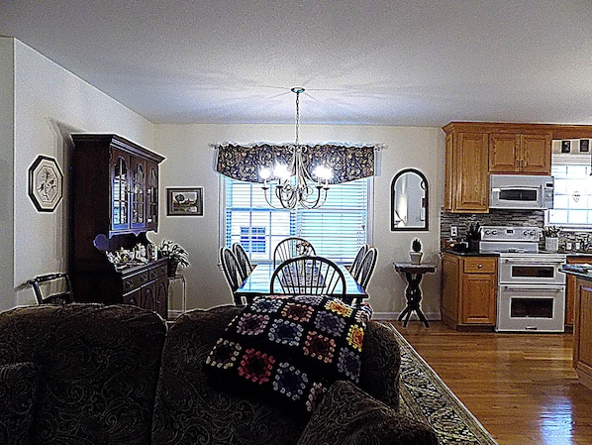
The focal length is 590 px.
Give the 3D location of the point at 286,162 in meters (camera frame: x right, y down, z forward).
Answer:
(-0.12, -0.76, 7.36)

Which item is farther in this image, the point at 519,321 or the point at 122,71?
the point at 519,321

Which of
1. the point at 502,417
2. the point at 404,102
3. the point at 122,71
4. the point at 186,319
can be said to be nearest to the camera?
the point at 186,319

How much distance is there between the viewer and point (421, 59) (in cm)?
424

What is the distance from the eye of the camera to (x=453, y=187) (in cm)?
705

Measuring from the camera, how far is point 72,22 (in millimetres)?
3539

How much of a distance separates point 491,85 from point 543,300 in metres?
2.91

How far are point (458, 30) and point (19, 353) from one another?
294 centimetres

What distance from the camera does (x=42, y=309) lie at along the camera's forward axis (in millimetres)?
2228

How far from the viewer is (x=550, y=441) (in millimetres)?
3492

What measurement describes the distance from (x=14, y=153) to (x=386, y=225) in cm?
468

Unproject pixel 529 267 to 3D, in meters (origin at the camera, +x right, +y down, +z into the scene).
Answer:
(2.67, 0.51, 6.69)

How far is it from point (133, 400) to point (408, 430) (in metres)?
1.00

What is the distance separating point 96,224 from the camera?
476 centimetres

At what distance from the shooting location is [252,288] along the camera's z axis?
4.55 metres

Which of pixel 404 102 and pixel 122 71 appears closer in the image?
pixel 122 71

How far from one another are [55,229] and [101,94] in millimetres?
1595

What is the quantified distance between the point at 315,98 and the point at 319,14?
242cm

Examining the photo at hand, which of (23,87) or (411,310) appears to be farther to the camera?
(411,310)

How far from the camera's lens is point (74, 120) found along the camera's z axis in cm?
492

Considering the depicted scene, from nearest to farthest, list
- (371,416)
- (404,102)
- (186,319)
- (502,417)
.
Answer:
1. (371,416)
2. (186,319)
3. (502,417)
4. (404,102)

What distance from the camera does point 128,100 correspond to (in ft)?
19.5

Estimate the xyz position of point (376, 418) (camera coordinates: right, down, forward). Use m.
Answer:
(0.21, 0.52, 1.54)
